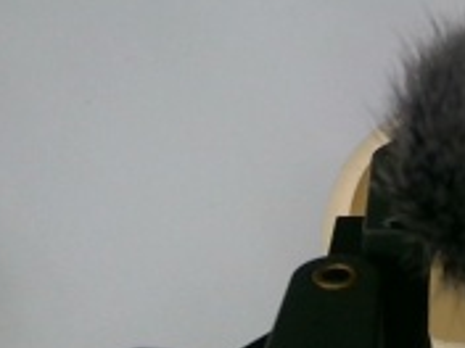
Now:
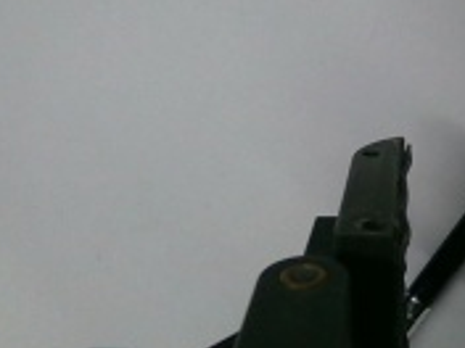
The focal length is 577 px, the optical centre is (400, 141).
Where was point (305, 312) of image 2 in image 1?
on the gripper
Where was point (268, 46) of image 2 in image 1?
[176, 324]
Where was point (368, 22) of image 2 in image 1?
[223, 316]
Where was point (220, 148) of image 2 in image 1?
out of view
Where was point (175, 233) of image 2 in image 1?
out of view
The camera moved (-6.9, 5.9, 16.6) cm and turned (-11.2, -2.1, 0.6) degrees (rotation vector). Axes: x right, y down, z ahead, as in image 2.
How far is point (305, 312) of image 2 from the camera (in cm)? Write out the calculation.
Match in image 1: it moves with the camera, so can't triangulate
Depth ≈ 6.1 cm
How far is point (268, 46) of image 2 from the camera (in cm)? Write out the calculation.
Match in image 1: (176, 324)
Lens distortion: small
With the camera's turn undone = (176, 324) rotated by (11.2, 2.1, -0.6) degrees = (210, 206)
Shift in y = 206 − 46 = 160 px
Pixels from centre = 206 − 141 = 65 px
Depth = (focal length × move down − pixels from centre × move ahead) ÷ shift = (577 × 5.9 − 65 × 16.6) ÷ 160 = (3404.3 − 1079) ÷ 160 = 2325.3 ÷ 160 = 14.5 cm
